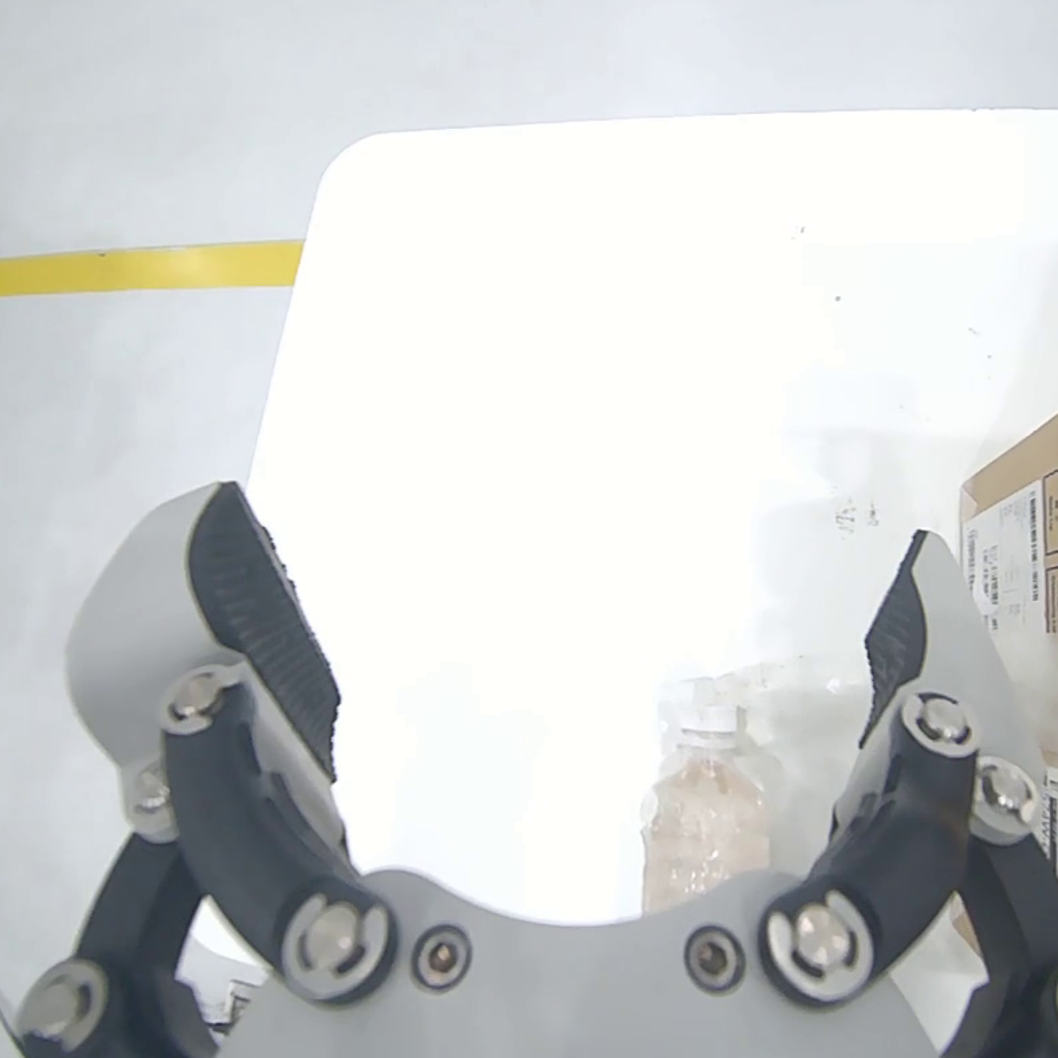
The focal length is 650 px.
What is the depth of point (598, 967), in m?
0.062
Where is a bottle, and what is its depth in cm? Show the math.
Location: (707, 826)
Opposite edges: (648, 809), (769, 809)
Span in pixels = 769 - 648 = 121 px
Actual span ≈ 6.2 cm
Distance = focal length × actual span / span in pixels = 650 × 6.2 / 121 = 33.3 cm
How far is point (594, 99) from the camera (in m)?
1.235
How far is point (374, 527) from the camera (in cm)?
42.6
